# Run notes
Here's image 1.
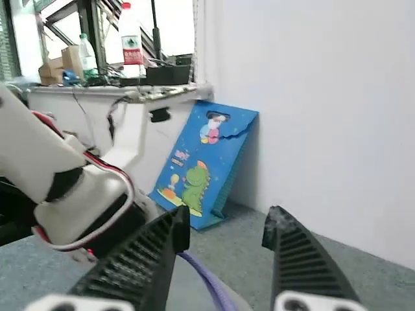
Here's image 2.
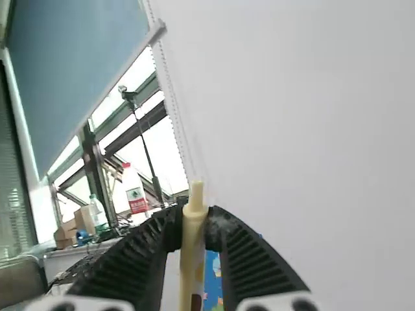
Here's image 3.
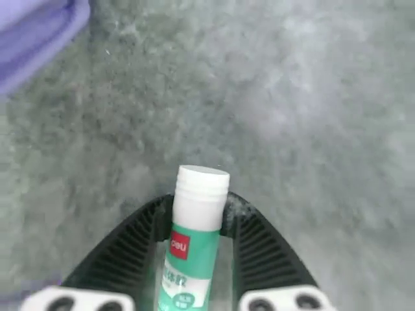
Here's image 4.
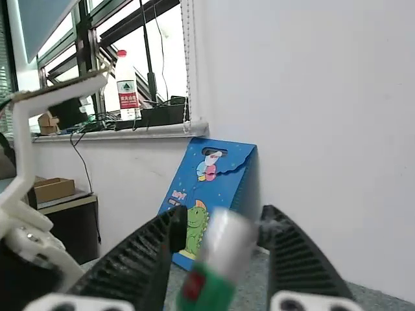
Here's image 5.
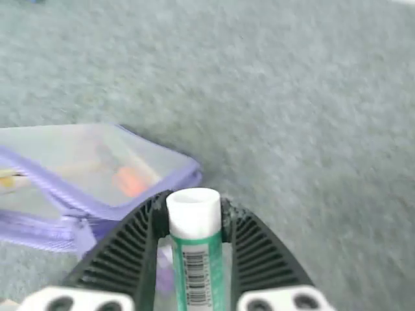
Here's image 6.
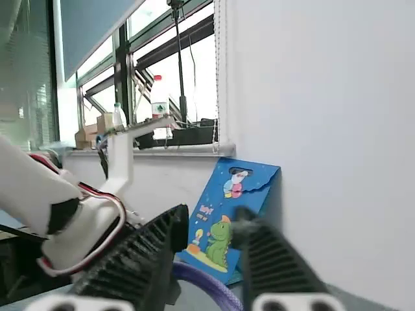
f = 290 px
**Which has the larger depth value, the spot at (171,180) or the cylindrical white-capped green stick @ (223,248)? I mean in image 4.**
The farther one is the spot at (171,180).

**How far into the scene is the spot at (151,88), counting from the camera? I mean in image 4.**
Somewhere near 977 millimetres.

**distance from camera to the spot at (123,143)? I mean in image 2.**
Looks like 1417 millimetres.

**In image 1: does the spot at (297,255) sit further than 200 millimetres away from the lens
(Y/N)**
N

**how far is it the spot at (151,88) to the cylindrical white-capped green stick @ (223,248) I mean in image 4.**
Roughly 927 millimetres.

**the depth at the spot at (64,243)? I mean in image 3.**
I'd say 145 millimetres.

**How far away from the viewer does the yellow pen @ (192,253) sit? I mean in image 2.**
About 118 millimetres from the camera.

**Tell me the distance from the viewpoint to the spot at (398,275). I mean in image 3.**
It's roughly 139 millimetres from the lens.

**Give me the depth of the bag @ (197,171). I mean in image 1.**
The depth is 620 millimetres.

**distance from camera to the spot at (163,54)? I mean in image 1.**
972 millimetres from the camera.

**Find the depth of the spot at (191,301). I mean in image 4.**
It's 114 millimetres away.

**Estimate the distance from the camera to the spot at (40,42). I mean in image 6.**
About 2327 millimetres.

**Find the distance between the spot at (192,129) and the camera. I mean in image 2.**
757 millimetres, roughly.

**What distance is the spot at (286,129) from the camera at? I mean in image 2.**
I'd estimate 561 millimetres.

